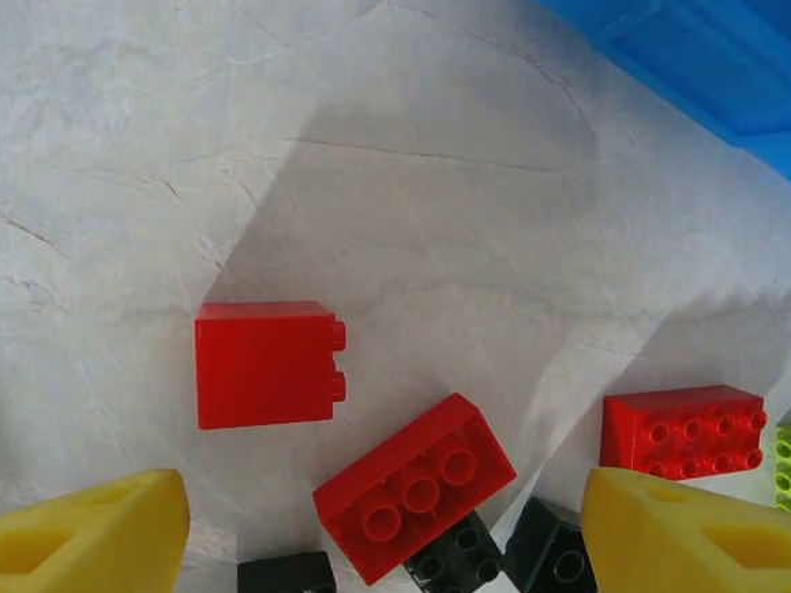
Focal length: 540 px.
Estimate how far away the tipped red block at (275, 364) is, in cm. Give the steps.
Physical span ≈ 3.9 cm
Edges: (195, 367), (334, 362)
Span in pixels = √((334 - 195)² + (367 - 362)²) = 139 px
Distance from the camera = focal length × physical span / span in pixels = 540 × 3.9 / 139 = 15.2 cm
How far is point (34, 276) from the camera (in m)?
0.161
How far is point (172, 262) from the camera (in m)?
0.171
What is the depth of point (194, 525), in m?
0.184
